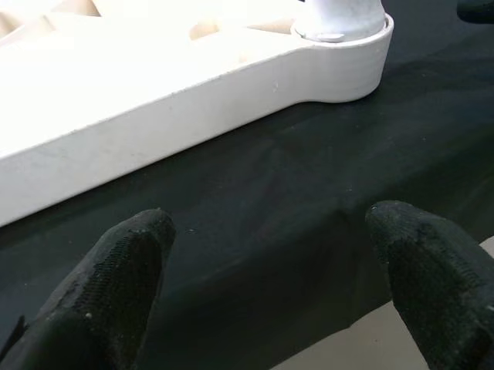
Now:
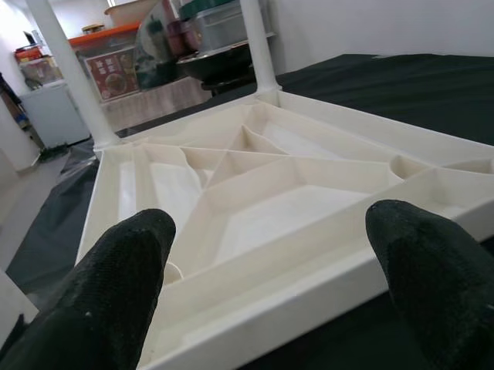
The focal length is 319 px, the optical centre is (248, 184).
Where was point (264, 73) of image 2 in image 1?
out of view
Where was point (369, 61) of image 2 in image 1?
out of view
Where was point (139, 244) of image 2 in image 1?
on the gripper
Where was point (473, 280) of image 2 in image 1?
on the gripper
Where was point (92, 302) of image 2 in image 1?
on the gripper
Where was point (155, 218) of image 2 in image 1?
on the gripper
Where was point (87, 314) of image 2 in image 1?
on the gripper
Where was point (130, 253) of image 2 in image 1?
on the gripper
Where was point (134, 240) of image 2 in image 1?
on the gripper
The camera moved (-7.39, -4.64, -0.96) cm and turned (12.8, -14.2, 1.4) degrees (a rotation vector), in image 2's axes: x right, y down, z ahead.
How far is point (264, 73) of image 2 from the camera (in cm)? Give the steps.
Same point in image 1: out of view, so can't triangulate
Estimated depth: about 57.1 cm
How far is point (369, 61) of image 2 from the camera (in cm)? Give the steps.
Same point in image 1: out of view, so can't triangulate
Estimated depth: about 78.5 cm
